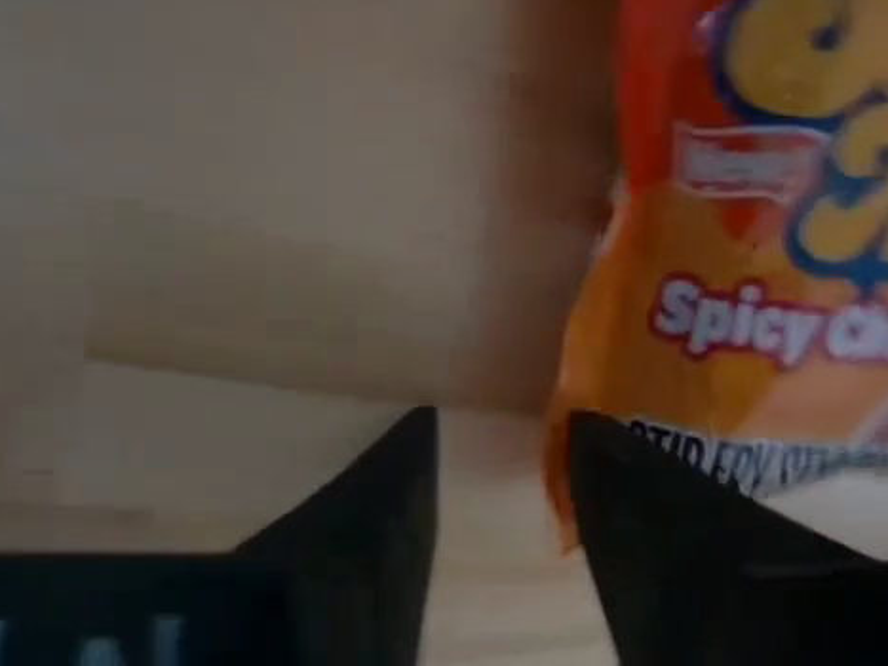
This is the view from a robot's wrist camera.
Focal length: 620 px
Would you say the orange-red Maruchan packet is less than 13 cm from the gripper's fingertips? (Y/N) Y
